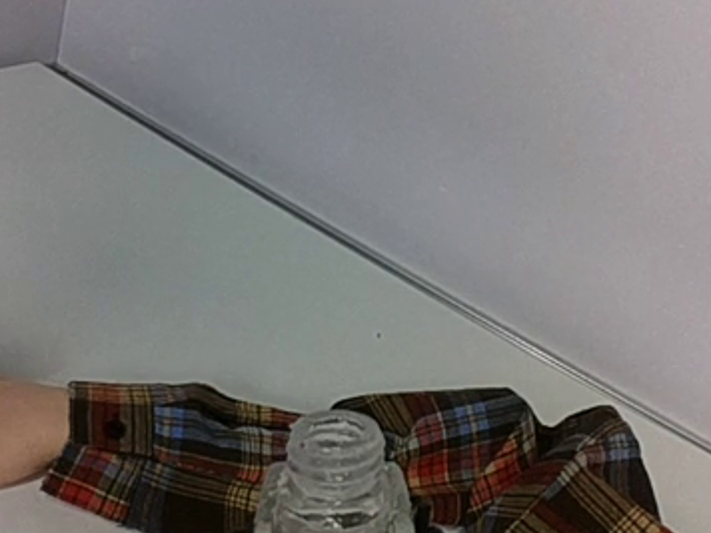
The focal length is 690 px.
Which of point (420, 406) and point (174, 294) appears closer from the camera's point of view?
point (420, 406)

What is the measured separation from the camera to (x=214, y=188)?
75.5 cm

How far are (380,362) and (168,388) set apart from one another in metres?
0.212

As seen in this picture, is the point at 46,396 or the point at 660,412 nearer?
the point at 46,396

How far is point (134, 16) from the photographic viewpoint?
2.767ft

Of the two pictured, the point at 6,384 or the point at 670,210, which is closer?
the point at 6,384

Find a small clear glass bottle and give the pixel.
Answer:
(334, 500)

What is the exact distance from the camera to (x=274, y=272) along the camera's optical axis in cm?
65.3

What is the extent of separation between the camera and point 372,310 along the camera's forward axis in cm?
65.3

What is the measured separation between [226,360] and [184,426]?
0.134 m

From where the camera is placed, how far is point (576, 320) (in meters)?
0.684

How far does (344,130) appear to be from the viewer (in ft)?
2.438

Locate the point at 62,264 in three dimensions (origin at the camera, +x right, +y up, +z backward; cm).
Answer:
(-25.3, -0.2, -56.0)

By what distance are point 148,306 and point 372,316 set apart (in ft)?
0.682

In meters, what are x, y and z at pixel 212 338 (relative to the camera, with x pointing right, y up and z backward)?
(-0.115, -0.059, -0.549)

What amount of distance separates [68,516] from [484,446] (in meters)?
0.277

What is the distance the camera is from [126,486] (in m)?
0.378

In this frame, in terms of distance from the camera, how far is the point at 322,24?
71.2 cm
